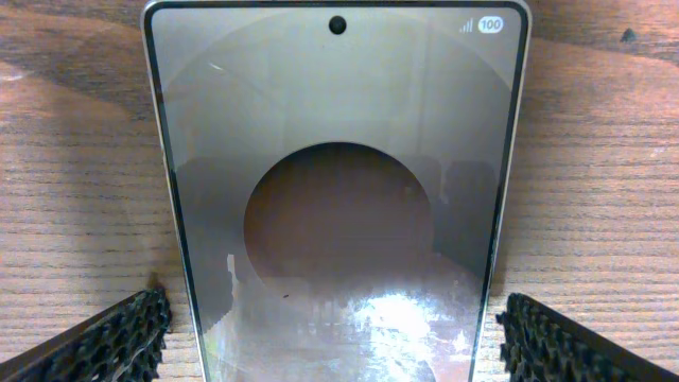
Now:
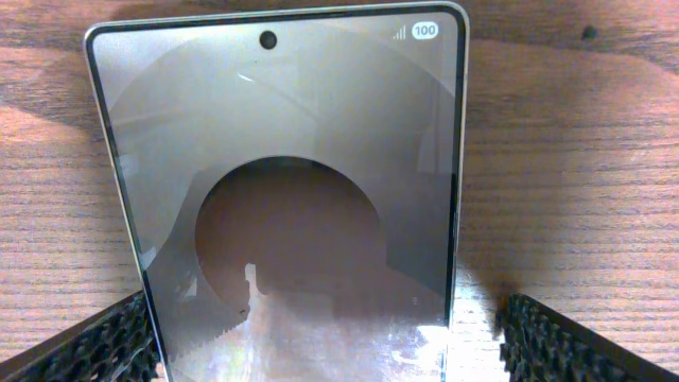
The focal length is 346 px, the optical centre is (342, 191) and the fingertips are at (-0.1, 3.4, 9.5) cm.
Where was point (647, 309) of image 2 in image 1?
[648, 292]
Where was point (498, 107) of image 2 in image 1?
[538, 103]
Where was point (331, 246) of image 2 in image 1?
[382, 230]
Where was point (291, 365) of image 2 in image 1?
[330, 348]
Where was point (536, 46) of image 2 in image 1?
[579, 46]
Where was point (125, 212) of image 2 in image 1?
[171, 192]
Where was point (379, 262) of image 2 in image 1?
[424, 247]
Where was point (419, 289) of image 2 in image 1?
[461, 273]
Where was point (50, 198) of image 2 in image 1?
[81, 178]
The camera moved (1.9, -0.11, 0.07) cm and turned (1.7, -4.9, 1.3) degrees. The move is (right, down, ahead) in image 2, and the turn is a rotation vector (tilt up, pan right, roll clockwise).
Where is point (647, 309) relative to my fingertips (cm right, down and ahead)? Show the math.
Match in image 1: (648, 292)
Lens distortion: small
Without the rotation = (648, 292) rotated by (-1.7, 4.9, -1.3) degrees = (711, 305)
Parallax in x = 711 - 647 = 64 px
Pixels from centre = 711 - 342 = 369 px
Depth = (focal length · move right - pixels from centre · move ahead) / parallax = (346 · 1.9 - 369 · 0.07) / 64 = (657.4 - 25.83) / 64 = 631.57 / 64 = 9.9 cm
Right of the camera = (x - centre x) · depth / focal length = (647 - 342) · 9.9 / 346 = 8.7 cm
Down from the camera = (y - centre y) · depth / focal length = (309 - 191) · 9.9 / 346 = 3.4 cm
From the fingertips = (right, down, depth) - fingertips = (8.7, 3.4, 9.9) - (-0.1, 3.4, 9.5) = (8.8, 0.0, 0.4) cm
If I closed now, would that point be between the fingertips? no
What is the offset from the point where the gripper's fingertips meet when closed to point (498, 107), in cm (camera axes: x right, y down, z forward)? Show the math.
Match in image 1: (538, 103)
Lens distortion: small
Without the rotation = (538, 103) rotated by (-1.7, 4.9, -1.3) degrees = (575, 104)
Parallax in x = 575 - 498 = 77 px
Pixels from centre = 575 - 342 = 233 px
Depth = (focal length · move right - pixels from centre · move ahead) / parallax = (346 · 1.9 - 233 · 0.07) / 77 = (657.4 - 16.31) / 77 = 641.09 / 77 = 8.3 cm
Right of the camera = (x - centre x) · depth / focal length = (498 - 342) · 8.3 / 346 = 3.7 cm
Down from the camera = (y - centre y) · depth / focal length = (107 - 191) · 8.3 / 346 = -2.0 cm
From the fingertips = (right, down, depth) - fingertips = (3.7, -2.0, 8.3) - (-0.1, 3.4, 9.5) = (3.8, -5.4, -1.2) cm
If I closed now, would that point be between the fingertips? no
